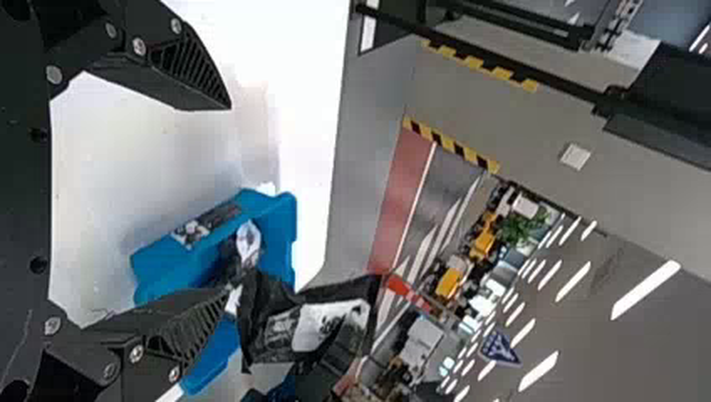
Question: camera to the point at 668,186 distance pls
(Unit: feet)
Answer: 6.3

Question: Give me the range from the camera to the point at 418,295. (Unit: feet)
Answer: 17.6

Question: What distance is there between the point at 664,376 and the point at 668,186? (Unit: feet)
Answer: 7.5

Question: How far is the point at 418,295 from the point at 337,237? (Unit: feet)
Answer: 9.2

Question: For this image, is the camera closer to the point at 475,240 or not, when compared with the point at 604,252? Reply YES or NO.
Answer: NO

Question: For the point at 661,288 and the point at 664,376, which is farther from the camera?
Answer: point at 661,288

